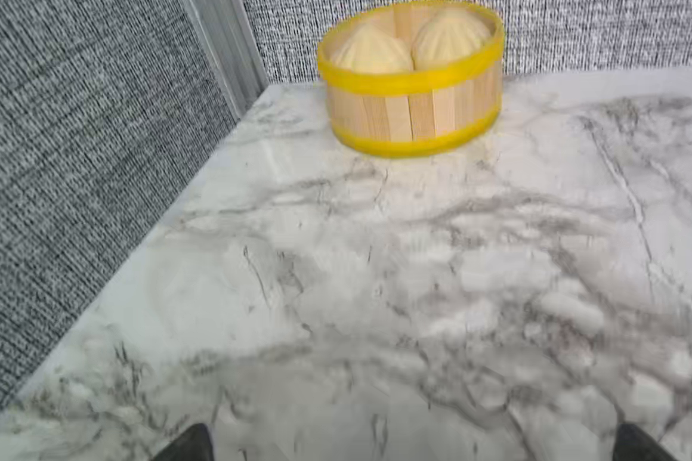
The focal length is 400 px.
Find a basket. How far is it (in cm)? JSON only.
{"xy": [419, 113], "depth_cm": 29.7}
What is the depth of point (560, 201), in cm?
24.5
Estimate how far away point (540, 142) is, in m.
0.286
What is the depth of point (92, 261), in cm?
27.8
